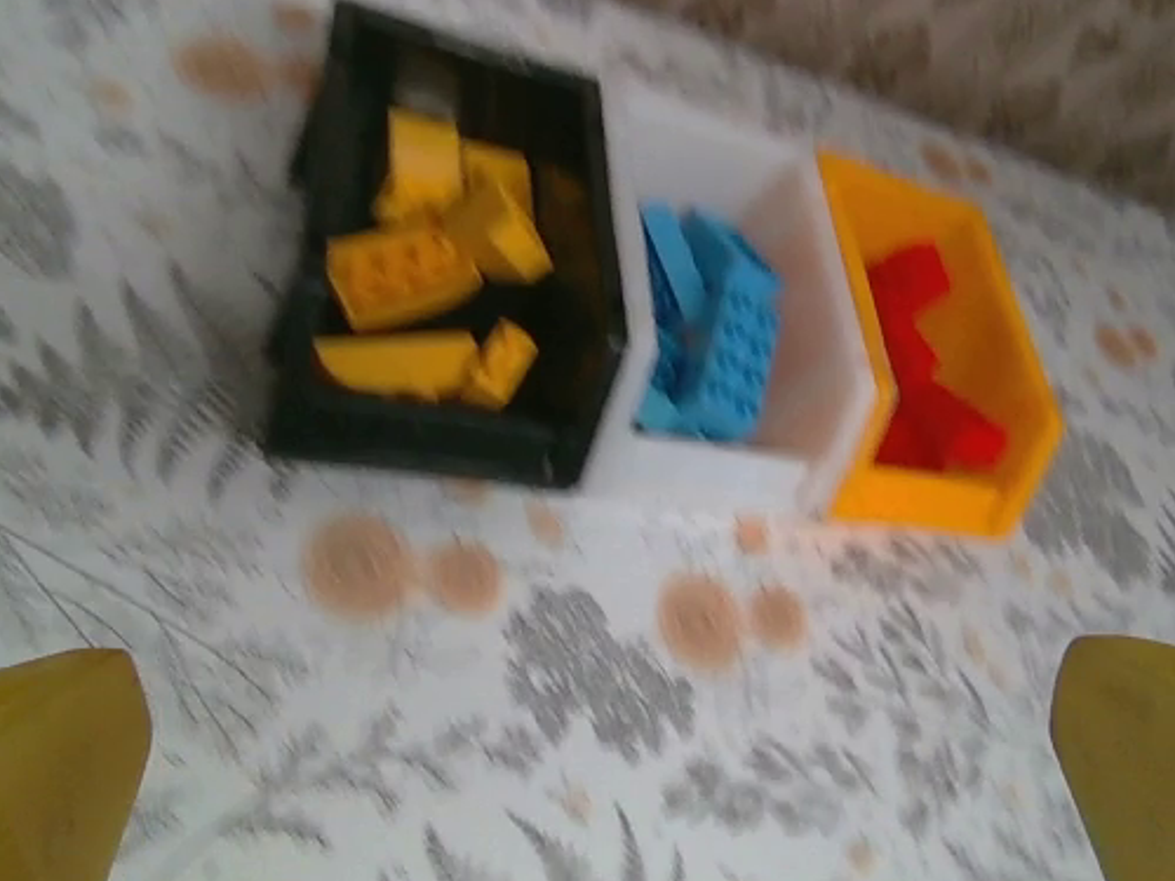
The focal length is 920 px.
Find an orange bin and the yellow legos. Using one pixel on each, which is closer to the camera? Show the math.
Orange bin: at (927, 501), depth ≈ 42.6 cm
Yellow legos: at (410, 280), depth ≈ 37.7 cm
Comparison: 37.7 < 42.6
Closer: yellow legos
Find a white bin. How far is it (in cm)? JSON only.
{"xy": [713, 473], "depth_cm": 37.6}
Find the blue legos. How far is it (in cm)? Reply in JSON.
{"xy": [708, 337], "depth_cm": 40.9}
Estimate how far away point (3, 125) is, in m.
0.357
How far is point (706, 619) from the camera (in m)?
0.391
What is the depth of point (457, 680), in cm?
33.1
